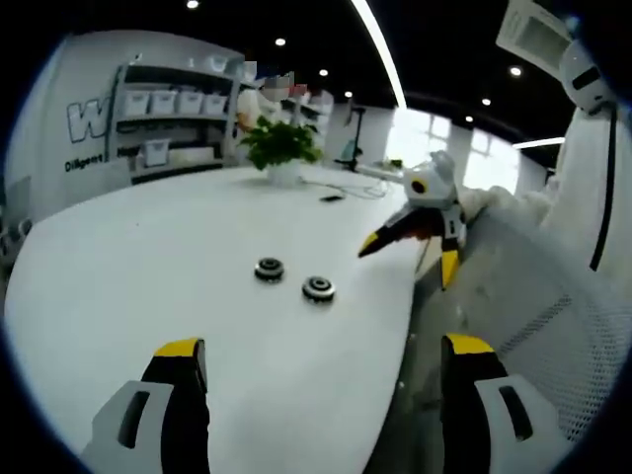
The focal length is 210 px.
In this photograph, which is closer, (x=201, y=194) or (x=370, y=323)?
(x=370, y=323)

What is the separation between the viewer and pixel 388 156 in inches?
189.09

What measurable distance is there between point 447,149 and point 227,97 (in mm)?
4816

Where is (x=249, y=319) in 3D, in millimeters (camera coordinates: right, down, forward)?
(-83, 89, 222)

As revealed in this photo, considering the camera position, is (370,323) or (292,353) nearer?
(292,353)

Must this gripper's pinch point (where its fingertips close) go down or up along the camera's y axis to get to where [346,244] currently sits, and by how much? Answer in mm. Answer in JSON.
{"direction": "up", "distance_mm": 54}

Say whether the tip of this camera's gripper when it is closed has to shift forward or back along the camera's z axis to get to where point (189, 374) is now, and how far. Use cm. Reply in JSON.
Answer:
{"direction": "back", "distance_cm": 5.2}

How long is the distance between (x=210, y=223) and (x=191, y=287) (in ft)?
0.770

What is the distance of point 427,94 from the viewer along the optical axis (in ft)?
10.645

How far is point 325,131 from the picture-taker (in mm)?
4493

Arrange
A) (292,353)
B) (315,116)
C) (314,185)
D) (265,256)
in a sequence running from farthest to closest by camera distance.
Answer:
1. (315,116)
2. (314,185)
3. (265,256)
4. (292,353)

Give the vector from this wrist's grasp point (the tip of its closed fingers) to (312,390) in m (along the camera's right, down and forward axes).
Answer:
(-0.011, 0.075, 0.040)

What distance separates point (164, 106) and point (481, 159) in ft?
19.868

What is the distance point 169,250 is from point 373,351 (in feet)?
1.200

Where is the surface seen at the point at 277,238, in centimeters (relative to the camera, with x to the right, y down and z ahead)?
(-8.8, -0.8, 42.2)

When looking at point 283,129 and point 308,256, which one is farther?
point 283,129

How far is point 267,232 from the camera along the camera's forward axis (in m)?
0.440

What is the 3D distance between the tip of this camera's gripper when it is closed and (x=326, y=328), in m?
0.122

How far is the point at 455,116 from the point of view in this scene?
3712 mm

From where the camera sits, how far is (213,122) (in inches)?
87.08

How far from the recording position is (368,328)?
0.237 meters

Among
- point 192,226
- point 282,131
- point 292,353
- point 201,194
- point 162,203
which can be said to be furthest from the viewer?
point 282,131

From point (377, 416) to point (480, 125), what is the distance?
597.4 cm

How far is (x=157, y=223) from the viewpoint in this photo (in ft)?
1.279

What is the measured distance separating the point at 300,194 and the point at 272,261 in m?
0.538

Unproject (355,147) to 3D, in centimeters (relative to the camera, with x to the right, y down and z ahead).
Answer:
(37.6, -101.8, 207.6)

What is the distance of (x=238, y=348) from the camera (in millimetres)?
183
